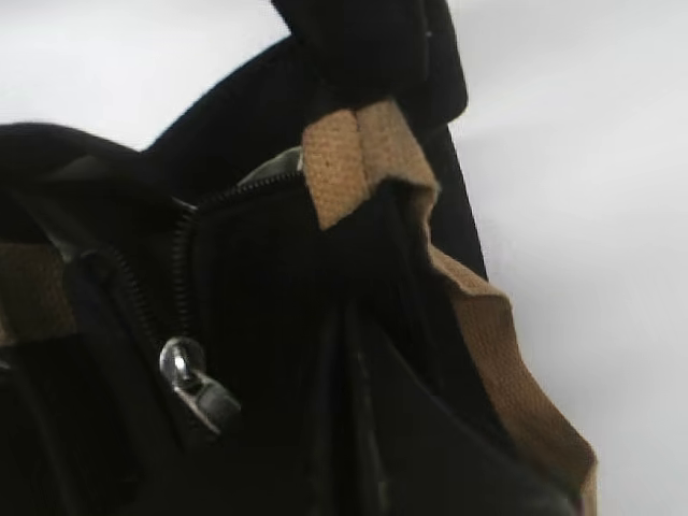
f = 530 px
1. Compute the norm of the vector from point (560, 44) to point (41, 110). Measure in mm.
Around 353 millimeters, point to point.
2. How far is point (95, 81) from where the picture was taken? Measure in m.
Maybe 0.369 meters.
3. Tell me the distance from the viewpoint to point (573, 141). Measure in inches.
The depth is 13.2 inches.
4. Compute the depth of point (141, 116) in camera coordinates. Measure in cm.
I'd estimate 36.2 centimeters.
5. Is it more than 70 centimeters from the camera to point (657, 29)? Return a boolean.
false
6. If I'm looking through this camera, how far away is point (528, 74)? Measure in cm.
Looks like 34.6 centimeters.
